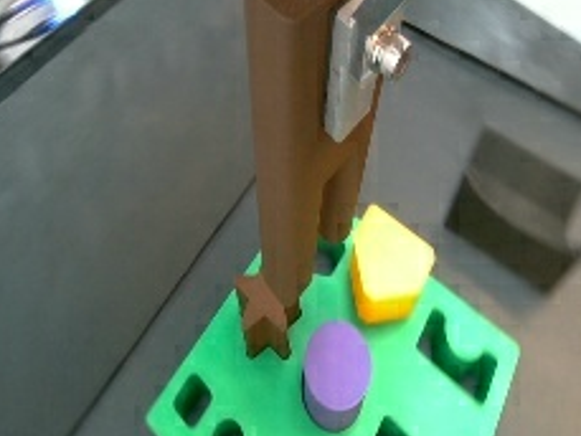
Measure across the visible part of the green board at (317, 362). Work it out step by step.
Physical size ≈ 28.6 cm
Opposite edges: (183, 362), (516, 362)
Size in the image = 516 - 183 = 333 px
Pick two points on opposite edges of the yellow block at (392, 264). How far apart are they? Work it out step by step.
Physical size ≈ 6.5 cm
Opposite edges: (353, 264), (432, 264)
Size in the image = 432 - 353 = 79 px
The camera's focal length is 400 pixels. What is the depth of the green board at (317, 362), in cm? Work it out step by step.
Distance = focal length · physical size / size in the image = 400 · 28.6 / 333 = 34.4 cm
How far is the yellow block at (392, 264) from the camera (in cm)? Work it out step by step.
Distance = focal length · physical size / size in the image = 400 · 6.5 / 79 = 32.9 cm
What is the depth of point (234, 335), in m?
0.354
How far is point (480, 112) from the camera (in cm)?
54.1
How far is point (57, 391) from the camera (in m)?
0.355
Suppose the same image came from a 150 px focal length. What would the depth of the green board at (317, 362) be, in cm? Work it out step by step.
Distance = focal length · physical size / size in the image = 150 · 28.6 / 333 = 12.9 cm
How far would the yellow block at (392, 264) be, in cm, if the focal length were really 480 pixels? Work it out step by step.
Distance = focal length · physical size / size in the image = 480 · 6.5 / 79 = 39.5 cm
